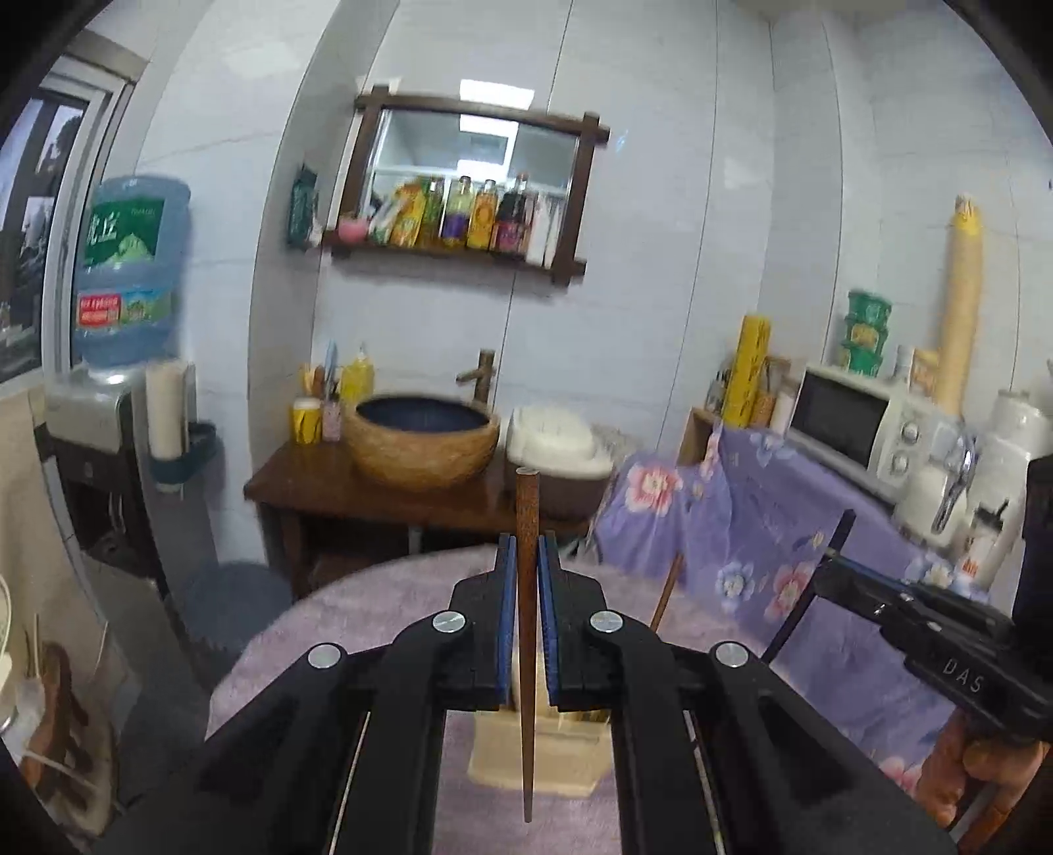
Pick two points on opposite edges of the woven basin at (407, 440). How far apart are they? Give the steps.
Actual span ≈ 33.9 cm
Edges: (346, 439), (494, 447)
Span in the image = √((494 − 346)² + (447 − 439)²) = 148 px
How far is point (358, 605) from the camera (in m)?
0.512
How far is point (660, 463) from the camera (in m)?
0.953
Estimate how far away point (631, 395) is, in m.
1.311
